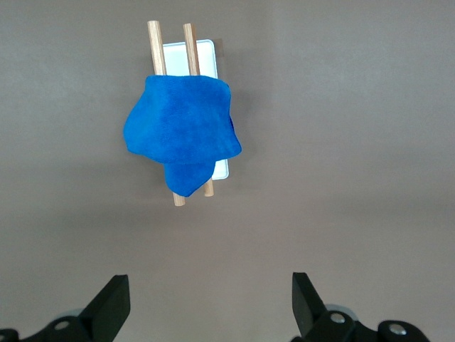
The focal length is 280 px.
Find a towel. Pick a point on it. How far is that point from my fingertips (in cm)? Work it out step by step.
Where the fingertips would meet: pixel (212, 278), depth ≈ 16.4 cm
Towel: pixel (179, 126), depth ≈ 35.8 cm
Ahead = object depth − fingertip depth = 35.8 − 16.4 = 19.4 cm
Right of the fingertips ≈ -5.5 cm
Down from the fingertips ≈ -12.4 cm
Total distance = √(ahead² + right² + down²) = √(19.4² + (-5.5)² + (-12.4)²) = 23.7 cm
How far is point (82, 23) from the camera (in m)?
0.454
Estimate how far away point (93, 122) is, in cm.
48.9
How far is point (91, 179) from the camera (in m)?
0.511
